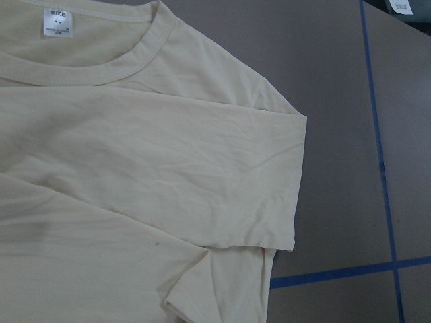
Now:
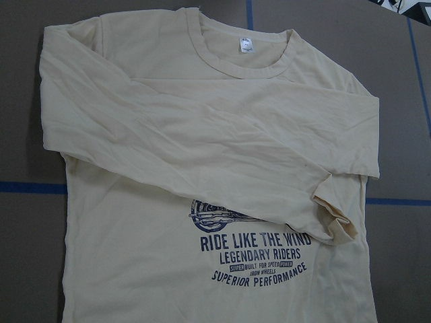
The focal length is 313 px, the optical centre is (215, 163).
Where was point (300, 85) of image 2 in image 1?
[166, 97]
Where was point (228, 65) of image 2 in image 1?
[7, 60]
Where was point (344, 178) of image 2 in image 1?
[236, 252]
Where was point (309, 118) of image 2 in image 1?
[178, 155]
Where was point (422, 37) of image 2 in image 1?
[378, 27]
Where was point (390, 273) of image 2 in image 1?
out of view
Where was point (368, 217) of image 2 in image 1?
[272, 313]
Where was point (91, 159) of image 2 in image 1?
out of view
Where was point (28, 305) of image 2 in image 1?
out of view
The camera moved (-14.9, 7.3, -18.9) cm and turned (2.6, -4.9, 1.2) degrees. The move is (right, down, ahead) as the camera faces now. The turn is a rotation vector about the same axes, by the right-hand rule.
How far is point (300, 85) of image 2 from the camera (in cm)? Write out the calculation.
Same point in image 1: (166, 97)
Lens distortion: small
Corrected for the turn = (166, 97) rotated by (-2.6, 4.9, -1.2) degrees = (192, 113)
Parallax in x = 192 − 300 = -108 px
Pixels from centre = 192 − 215 = -23 px
Depth = (focal length × move right − pixels from centre × move ahead) ÷ parallax = (313 × (-14.9) − (-23) × (-18.9)) ÷ (-108) = (-4663.7 − 434.7) ÷ (-108) = -5098.4 ÷ (-108) = 47.2 cm
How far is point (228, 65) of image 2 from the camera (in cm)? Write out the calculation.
Same point in image 1: (7, 60)
Lens distortion: small
Corrected for the turn = (7, 60) rotated by (-2.6, 4.9, -1.2) degrees = (44, 84)
Parallax in x = 44 − 228 = -184 px
Pixels from centre = 44 − 215 = -171 px
Depth = (focal length × move right − pixels from centre × move ahead) ÷ parallax = (313 × (-14.9) − (-171) × (-18.9)) ÷ (-184) = (-4663.7 − 3231.9) ÷ (-184) = -7895.6 ÷ (-184) = 42.9 cm
